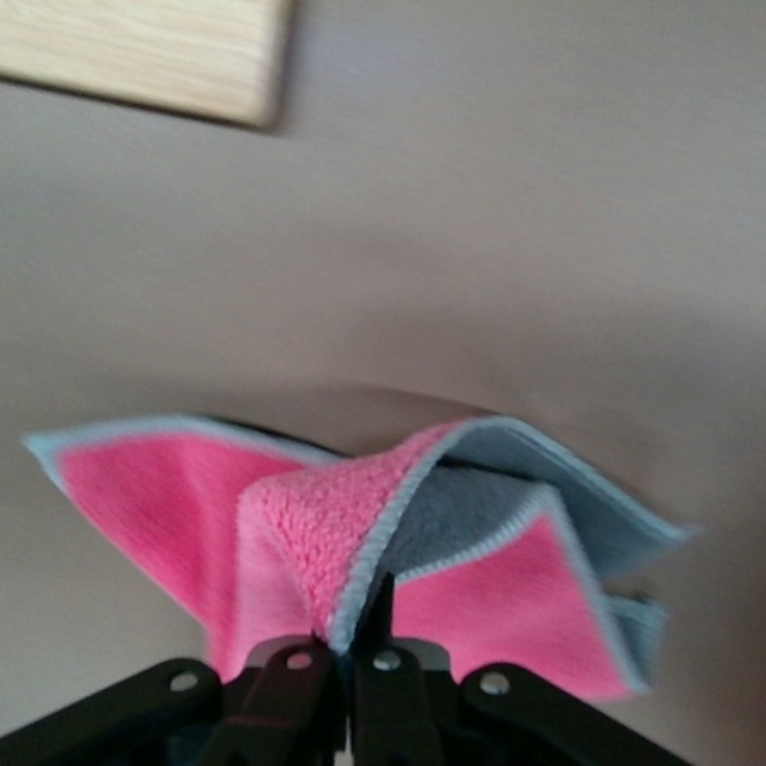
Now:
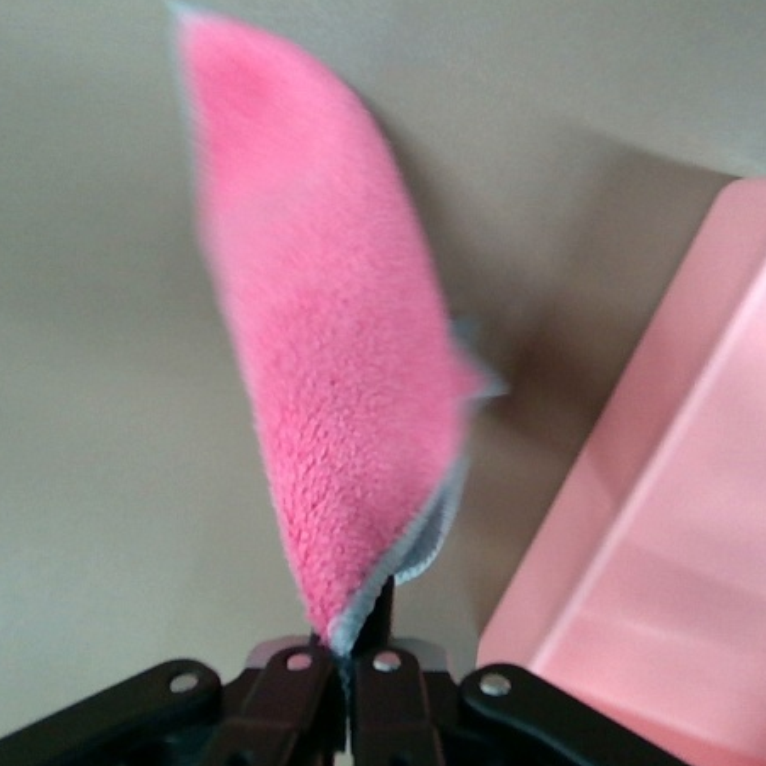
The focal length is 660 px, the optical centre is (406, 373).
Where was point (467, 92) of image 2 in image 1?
[710, 270]
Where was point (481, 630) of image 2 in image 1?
out of view
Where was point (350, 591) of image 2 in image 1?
moved
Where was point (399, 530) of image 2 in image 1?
moved
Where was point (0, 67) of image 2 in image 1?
[36, 334]
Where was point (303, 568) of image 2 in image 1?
moved
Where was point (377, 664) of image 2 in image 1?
on the gripper
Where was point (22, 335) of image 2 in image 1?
[100, 672]
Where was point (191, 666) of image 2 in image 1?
on the gripper
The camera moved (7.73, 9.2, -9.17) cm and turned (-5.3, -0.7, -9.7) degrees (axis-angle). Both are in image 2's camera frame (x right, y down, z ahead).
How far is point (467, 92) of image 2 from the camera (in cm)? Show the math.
In image 1: (710, 270)
Lens distortion: small
With the camera's turn undone = (710, 270) rotated by (5.3, 0.7, 9.7) degrees = (743, 261)
Disparity in x = 743 − 467 = 276 px
Pixels from centre = 743 − 406 = 337 px
Depth = (focal length × move right − pixels from centre × move ahead) ÷ disparity = (660 × 7.73 − 337 × (-9.17)) ÷ 276 = (5101.8 − (-3090.29)) ÷ 276 = 8192.09 ÷ 276 = 29.7 cm
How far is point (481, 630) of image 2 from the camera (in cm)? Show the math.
In image 1: out of view, so can't triangulate
Estimated depth ≈ 39.4 cm
